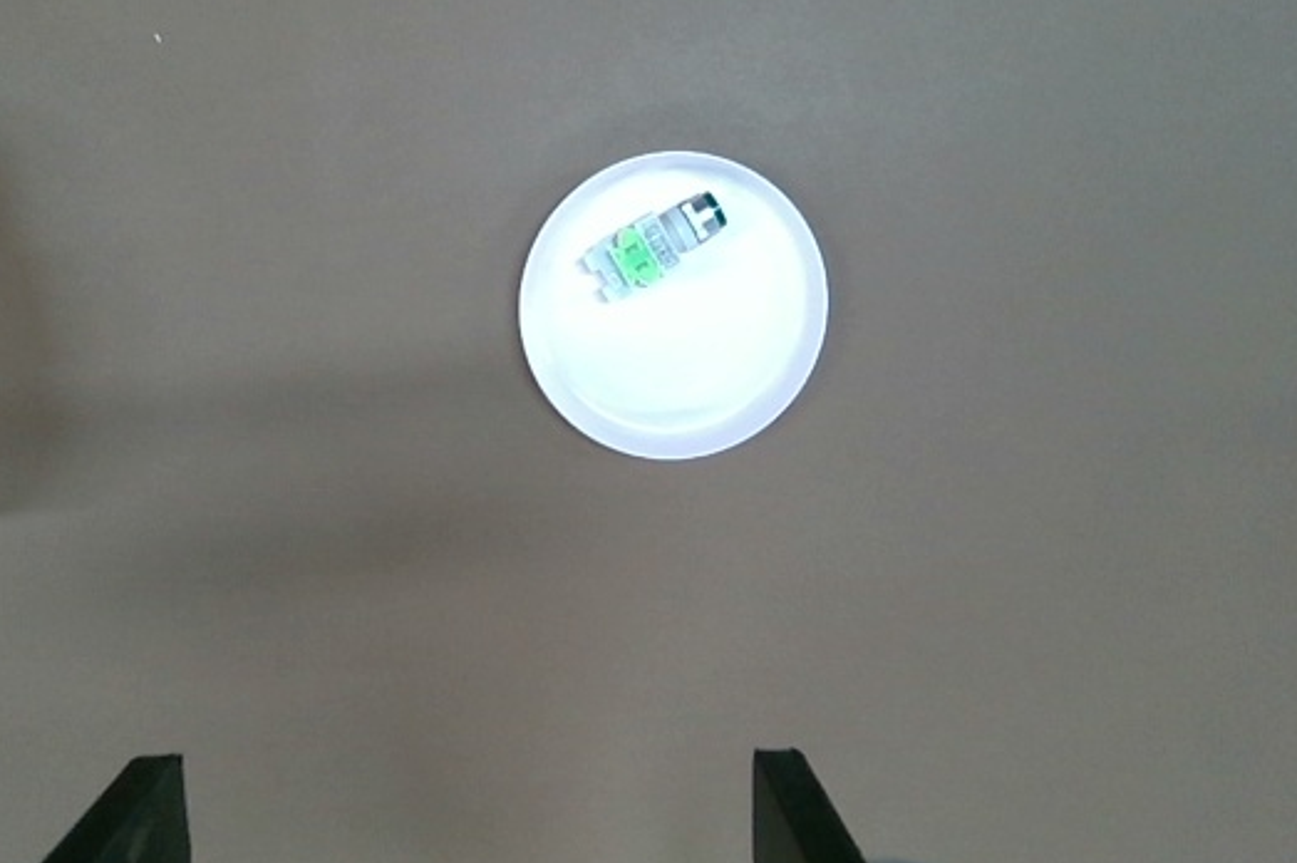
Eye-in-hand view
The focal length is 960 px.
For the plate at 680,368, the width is 18.4 centimeters.
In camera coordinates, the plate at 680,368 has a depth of 59.7 centimeters.
